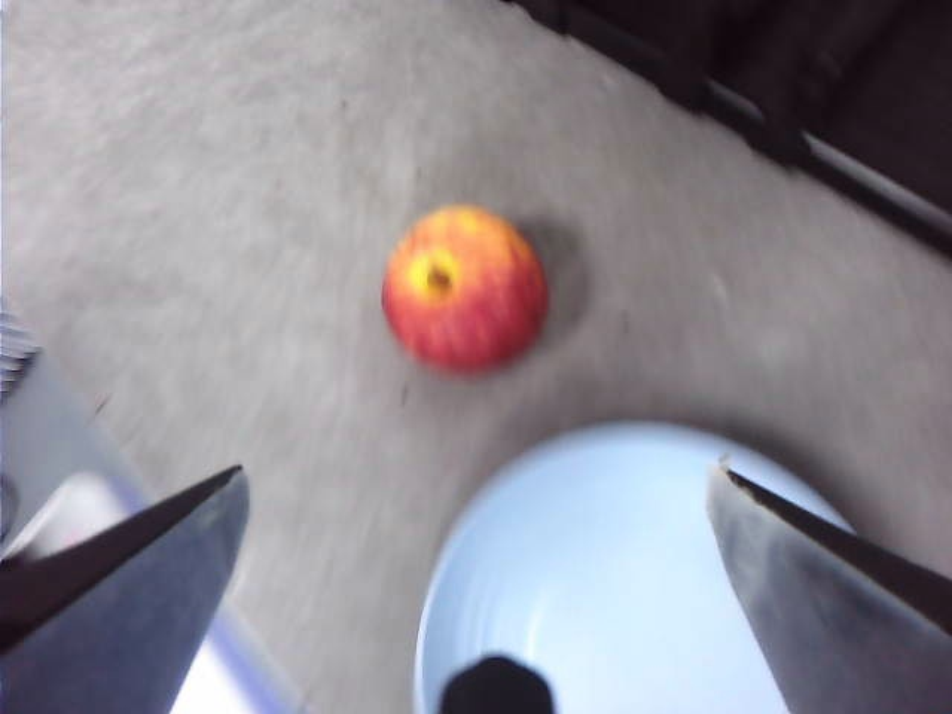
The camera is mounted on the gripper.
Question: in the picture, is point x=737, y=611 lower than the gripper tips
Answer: yes

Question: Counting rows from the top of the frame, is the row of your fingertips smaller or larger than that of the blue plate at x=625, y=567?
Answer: smaller

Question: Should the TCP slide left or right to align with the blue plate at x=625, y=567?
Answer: right

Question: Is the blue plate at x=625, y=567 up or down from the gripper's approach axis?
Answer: down

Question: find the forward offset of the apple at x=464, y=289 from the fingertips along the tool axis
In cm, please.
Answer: about 16.1cm

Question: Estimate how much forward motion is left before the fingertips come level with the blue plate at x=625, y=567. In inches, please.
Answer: about 5.2in

